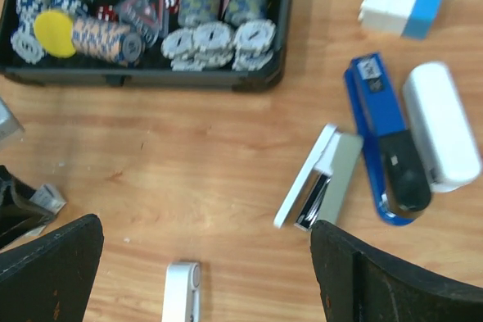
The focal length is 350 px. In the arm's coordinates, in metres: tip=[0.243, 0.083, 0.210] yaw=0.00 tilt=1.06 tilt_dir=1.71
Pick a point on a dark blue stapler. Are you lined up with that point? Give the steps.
Dark blue stapler: pixel (376, 119)
Where the gripper would land if lowered straight down: (266, 233)
Gap right in the image ≈ 0.098 m
Gap up in the image ≈ 0.088 m
Image right, in the arm's axes = (cos(yaw), sin(yaw)) = (cos(0.00), sin(0.00)) = (1.000, 0.000)
Image up, in the arm's axes = (-sin(yaw), cos(yaw)) = (0.000, 1.000)
Move = gap right × image right + gap up × image up = 0.098 × (1.000, 0.000) + 0.088 × (0.000, 1.000) = (0.098, 0.088) m
Goal = tip + move = (0.243, 0.083) + (0.098, 0.088) = (0.341, 0.171) m
Distance to move = √(0.098² + 0.088²) = 0.132 m
Lined up (within 0.02 m)? 0.132 ≥ 0.02, so no
